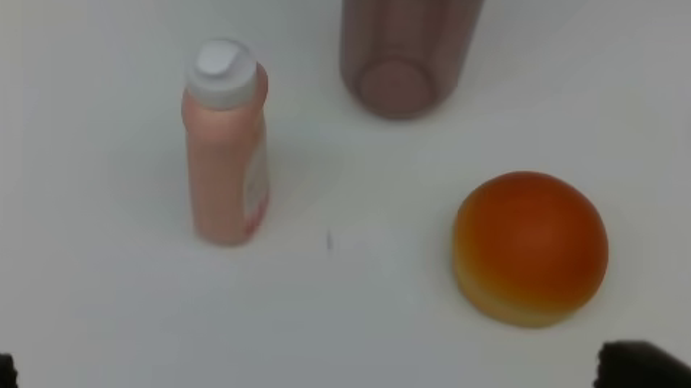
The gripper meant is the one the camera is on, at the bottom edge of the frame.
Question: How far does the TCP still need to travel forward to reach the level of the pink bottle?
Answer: The pink bottle lies ahead of the gripper tips, along the gripper axis, by 22 cm.

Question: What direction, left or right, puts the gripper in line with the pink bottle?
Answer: From the hand's current position, the pink bottle is to the left.

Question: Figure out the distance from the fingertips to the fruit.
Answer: The fruit is located 26 cm from the end effector's fingertips.

